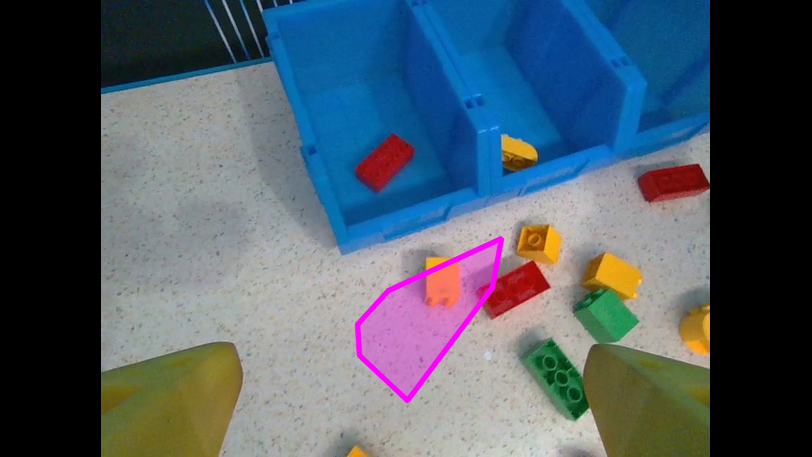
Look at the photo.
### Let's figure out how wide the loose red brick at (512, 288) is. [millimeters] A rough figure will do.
That'd be about 31 mm.

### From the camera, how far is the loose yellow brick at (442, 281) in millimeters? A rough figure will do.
It's 347 mm away.

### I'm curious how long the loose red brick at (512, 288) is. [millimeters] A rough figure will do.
Around 67 mm, longest side.

